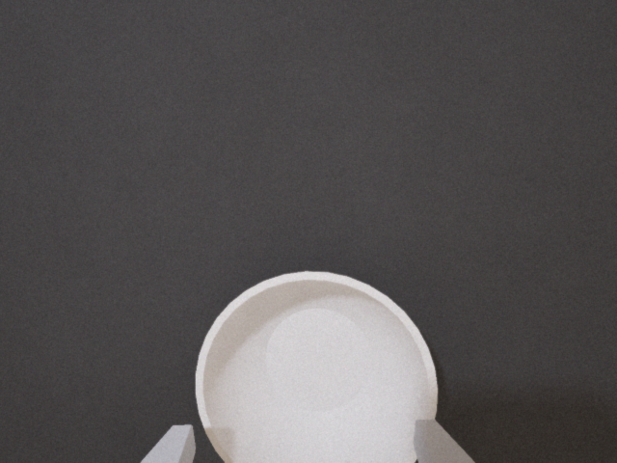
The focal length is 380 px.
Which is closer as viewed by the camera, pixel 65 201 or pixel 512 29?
pixel 512 29

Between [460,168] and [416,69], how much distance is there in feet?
0.155

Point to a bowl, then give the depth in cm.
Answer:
(314, 374), 17.6 cm

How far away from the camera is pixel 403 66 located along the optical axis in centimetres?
16.7

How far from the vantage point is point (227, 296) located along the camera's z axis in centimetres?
18.1

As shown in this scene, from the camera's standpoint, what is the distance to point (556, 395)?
0.560 ft

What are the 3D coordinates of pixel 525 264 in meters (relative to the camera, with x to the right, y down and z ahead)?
(0.096, 0.015, 0.168)

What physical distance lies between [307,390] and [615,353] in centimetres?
13.8

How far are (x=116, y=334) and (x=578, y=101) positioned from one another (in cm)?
23.7

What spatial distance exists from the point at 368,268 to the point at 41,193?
163mm

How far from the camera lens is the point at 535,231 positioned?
0.167 metres

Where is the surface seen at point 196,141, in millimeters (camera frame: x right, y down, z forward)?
(-53, -42, 177)

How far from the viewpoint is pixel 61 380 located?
7.54 inches

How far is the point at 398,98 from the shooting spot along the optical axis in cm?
16.8

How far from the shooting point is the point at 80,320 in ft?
0.618

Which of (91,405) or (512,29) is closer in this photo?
(512,29)

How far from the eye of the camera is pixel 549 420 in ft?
0.563

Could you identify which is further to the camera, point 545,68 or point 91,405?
point 91,405
